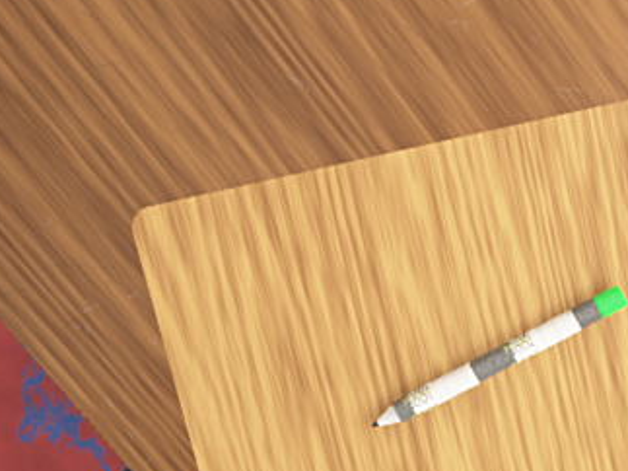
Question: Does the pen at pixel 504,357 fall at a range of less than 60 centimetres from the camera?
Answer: Yes

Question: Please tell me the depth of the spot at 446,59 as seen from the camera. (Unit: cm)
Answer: Approximately 40.4 centimetres

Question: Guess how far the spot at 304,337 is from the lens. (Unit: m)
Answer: Approximately 0.427 metres

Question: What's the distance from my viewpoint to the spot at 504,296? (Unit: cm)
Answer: Approximately 41.0 centimetres

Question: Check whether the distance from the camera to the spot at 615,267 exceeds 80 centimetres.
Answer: No

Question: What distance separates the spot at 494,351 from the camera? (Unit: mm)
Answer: Approximately 406 millimetres

